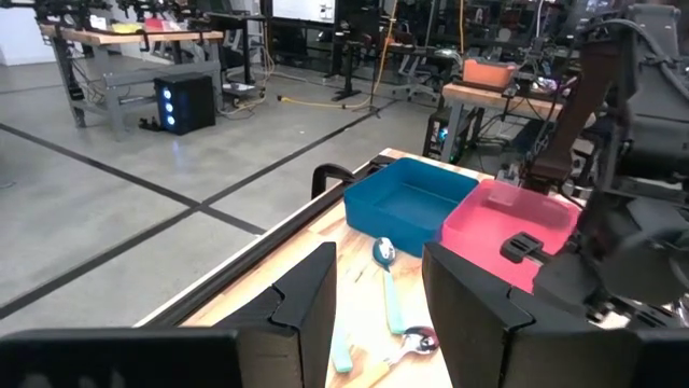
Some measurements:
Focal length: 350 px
horizontal and vertical end effector correction for the teal handle @ (x=395, y=322) = right: 51 millimeters, down: 255 millimeters
viewer distance to the teal handle @ (x=395, y=322) = 456 millimeters
